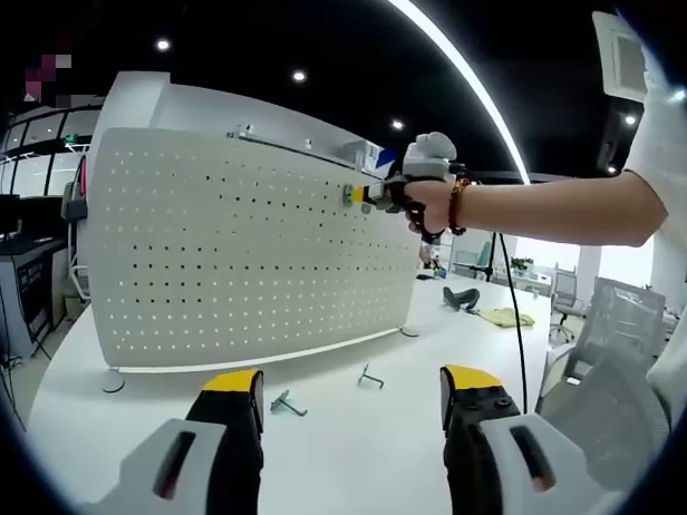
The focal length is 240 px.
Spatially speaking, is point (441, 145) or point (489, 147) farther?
point (489, 147)

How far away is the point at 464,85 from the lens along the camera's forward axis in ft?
6.611

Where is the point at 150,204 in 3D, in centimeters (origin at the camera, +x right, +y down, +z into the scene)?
(-26.5, -7.3, 23.7)

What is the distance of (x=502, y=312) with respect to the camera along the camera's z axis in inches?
32.36

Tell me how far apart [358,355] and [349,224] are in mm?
271

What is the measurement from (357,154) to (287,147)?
0.933 metres

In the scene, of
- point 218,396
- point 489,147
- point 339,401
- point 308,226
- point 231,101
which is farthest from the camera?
point 489,147

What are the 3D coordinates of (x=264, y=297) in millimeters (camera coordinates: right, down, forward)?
(-131, 65, 374)

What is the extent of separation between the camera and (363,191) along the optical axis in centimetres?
38.5

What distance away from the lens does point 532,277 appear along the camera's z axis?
2691 mm

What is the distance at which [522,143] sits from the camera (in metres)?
2.801

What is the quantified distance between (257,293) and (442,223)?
297 millimetres

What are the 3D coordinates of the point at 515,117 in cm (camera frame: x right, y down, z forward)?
(244.2, -201.6, 224.0)

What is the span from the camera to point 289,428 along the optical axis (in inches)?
9.46

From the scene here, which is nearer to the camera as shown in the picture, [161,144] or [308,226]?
[161,144]

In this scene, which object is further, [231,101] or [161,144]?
[231,101]

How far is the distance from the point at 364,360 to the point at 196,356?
0.319m

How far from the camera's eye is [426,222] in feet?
0.983

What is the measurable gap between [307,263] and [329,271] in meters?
0.052

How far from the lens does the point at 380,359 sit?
0.459 m

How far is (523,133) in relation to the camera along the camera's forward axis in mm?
2518

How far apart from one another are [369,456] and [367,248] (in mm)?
390

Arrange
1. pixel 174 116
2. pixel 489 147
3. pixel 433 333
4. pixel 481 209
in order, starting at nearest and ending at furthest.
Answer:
pixel 481 209, pixel 433 333, pixel 174 116, pixel 489 147
